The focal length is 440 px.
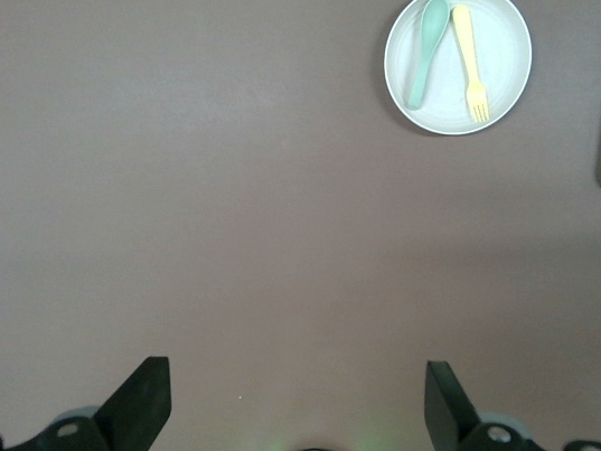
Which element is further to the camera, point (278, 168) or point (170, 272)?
point (170, 272)

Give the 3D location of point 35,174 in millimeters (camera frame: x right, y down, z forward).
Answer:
(-415, -81, 699)

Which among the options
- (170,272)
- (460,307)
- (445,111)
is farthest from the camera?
(170,272)

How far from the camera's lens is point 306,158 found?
64.7cm

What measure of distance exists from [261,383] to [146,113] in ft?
1.53

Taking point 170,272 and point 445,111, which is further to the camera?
point 170,272

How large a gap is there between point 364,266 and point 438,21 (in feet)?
1.20

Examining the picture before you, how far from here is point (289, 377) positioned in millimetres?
717

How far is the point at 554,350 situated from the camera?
0.66m

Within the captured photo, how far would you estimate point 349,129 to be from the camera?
632 millimetres

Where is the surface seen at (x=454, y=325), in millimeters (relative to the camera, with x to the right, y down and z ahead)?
(242, 156, 667)

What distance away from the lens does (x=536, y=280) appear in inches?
25.18

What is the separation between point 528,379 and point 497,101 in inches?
17.22

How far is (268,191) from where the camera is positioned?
26.10 inches

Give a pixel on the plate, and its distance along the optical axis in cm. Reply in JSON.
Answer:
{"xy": [458, 57], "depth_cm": 59.7}

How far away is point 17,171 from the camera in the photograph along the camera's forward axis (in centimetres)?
70.2

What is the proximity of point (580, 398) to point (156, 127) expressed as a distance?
788mm

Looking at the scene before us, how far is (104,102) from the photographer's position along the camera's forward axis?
665 millimetres
